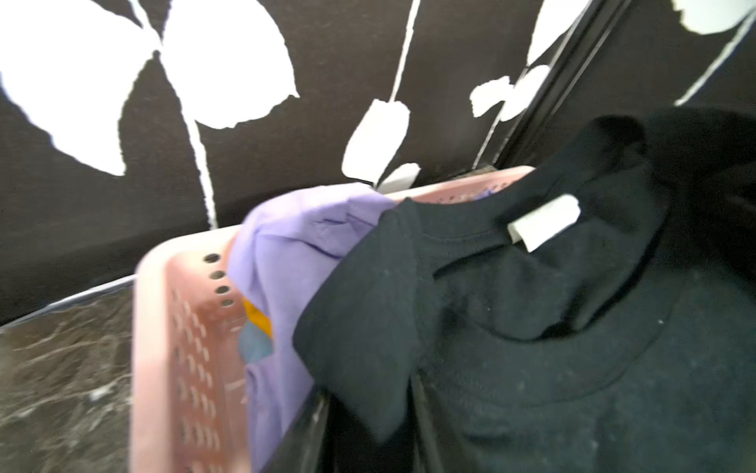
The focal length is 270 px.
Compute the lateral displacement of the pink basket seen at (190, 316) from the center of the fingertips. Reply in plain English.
The sideways correction needed to align the end effector with the pink basket seen at (190, 316) is 11 cm left.

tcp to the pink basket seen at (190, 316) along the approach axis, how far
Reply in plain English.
The remaining forward travel before the fingers are even with the pink basket seen at (190, 316) is 5 cm.

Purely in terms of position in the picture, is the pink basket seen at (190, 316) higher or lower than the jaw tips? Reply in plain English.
In the picture, the pink basket seen at (190, 316) appears higher than the jaw tips.

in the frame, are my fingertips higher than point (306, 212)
No.

